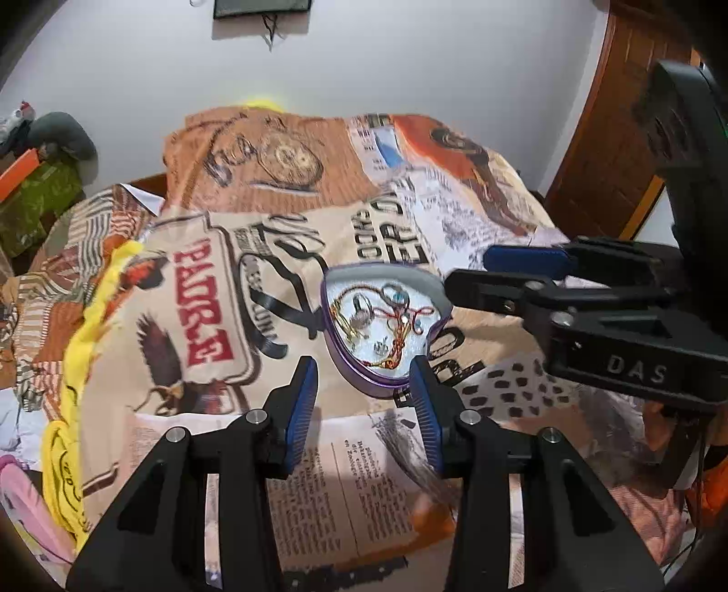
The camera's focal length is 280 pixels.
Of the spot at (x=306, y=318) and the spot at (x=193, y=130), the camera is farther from the spot at (x=193, y=130).
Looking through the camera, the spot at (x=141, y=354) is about sixteen centimetres away.
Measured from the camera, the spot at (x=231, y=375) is seventeen centimetres away.
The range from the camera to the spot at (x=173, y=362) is seventeen centimetres.
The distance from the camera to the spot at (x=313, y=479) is thirteen centimetres.
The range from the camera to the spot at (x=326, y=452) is fifteen centimetres.
